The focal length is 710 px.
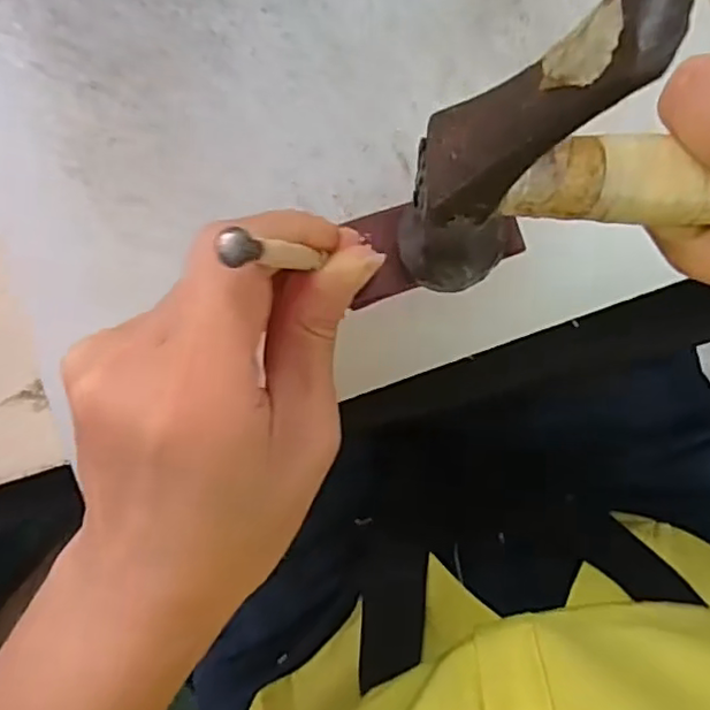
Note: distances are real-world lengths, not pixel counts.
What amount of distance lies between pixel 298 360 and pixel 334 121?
9.5cm

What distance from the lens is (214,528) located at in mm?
174

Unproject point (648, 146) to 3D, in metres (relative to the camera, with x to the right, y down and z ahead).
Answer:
(0.066, -0.047, 0.157)

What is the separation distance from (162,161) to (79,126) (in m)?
0.033

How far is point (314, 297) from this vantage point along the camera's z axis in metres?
0.182

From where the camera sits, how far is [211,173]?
236 mm

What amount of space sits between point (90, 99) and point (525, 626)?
0.241m

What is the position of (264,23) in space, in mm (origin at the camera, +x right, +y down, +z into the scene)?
(-31, -114, 235)

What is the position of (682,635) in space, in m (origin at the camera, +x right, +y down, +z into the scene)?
(0.111, 0.094, 0.246)

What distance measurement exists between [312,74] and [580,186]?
0.386ft

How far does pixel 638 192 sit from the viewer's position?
0.518 ft

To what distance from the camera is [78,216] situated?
24.2 centimetres

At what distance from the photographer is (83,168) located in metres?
0.242

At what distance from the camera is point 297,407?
0.185 metres

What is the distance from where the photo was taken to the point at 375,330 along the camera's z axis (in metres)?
0.251

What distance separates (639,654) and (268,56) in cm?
23.6

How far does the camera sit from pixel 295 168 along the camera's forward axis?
236mm
